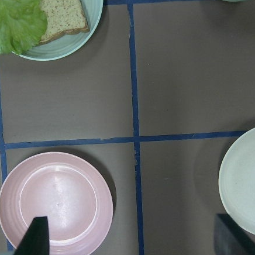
Tell me the distance from the viewpoint to the pink plate @ column 55, row 205. Don't use digits.
Answer: forty-nine centimetres
Work out how far the spot at pixel column 191, row 164 is from the camera's viewpoint. Don't use digits.
Answer: fifty centimetres
What distance is the spot at pixel column 81, row 253 from the camera at? Don't use digits.
Answer: forty-nine centimetres
From the camera's point of view, is the spot at pixel column 179, row 95 more than 24 centimetres away? (yes/no)
Answer: yes
How far apart are the spot at pixel column 201, row 73 and the pink plate @ column 55, row 205 in real space, point to point? Don't use digits.
Answer: thirty-five centimetres
What's the 3D distance the spot at pixel column 159, row 73 to the spot at pixel column 177, row 166? Don't use digits.
Answer: seventeen centimetres
